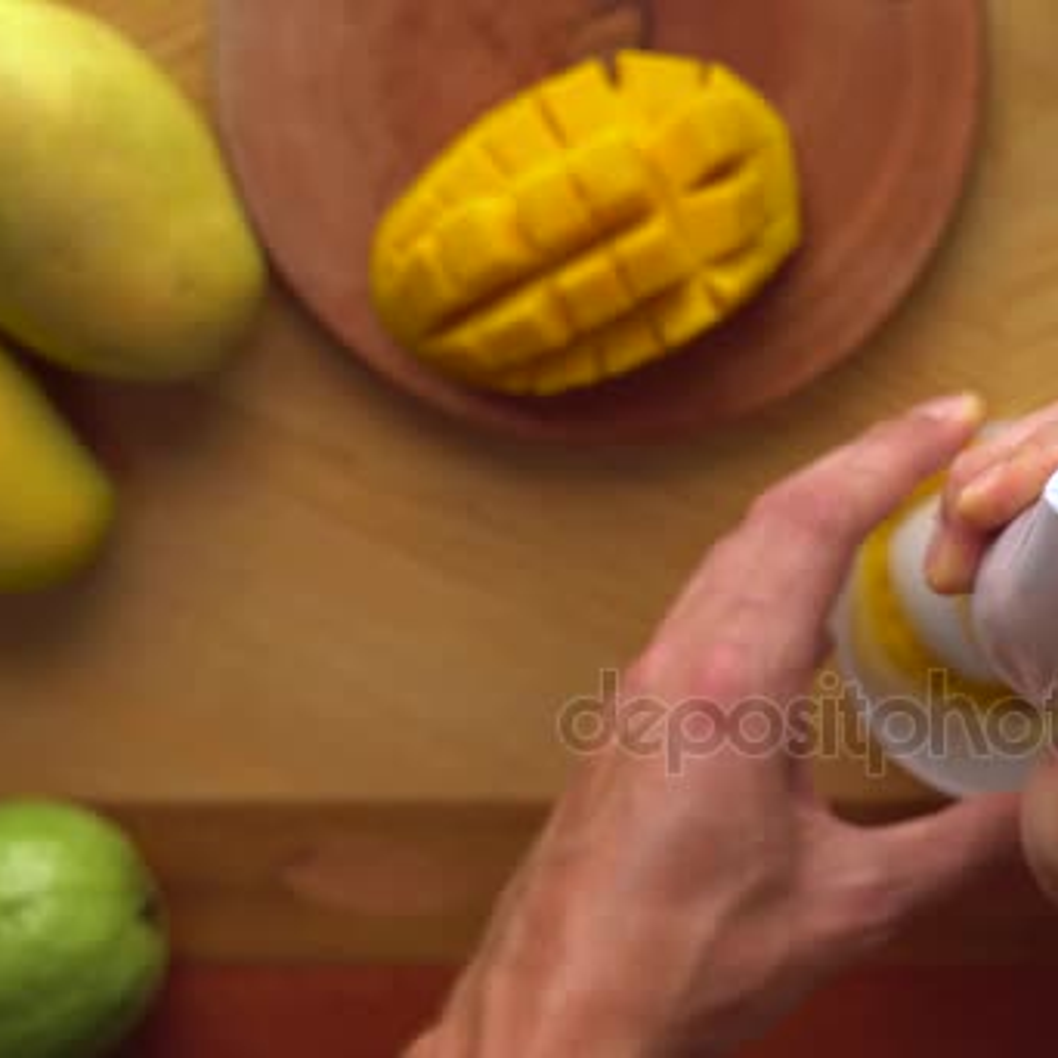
Prompt: length the scored mango half please
(A) 177 millimeters
(B) 113 millimeters
(C) 279 millimeters
Response: B

Prompt: Not the length, the width: how wide is the scored mango half?
(A) 35 millimeters
(B) 75 millimeters
Response: B

